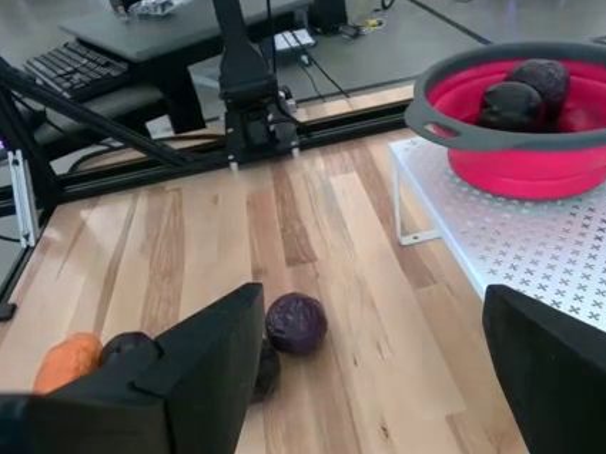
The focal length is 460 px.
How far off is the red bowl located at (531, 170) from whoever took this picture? Around 33.8 centimeters
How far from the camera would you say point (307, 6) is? Around 107.7 centimeters
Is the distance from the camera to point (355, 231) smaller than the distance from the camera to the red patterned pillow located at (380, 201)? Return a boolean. Not found
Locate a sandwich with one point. No sandwich in view
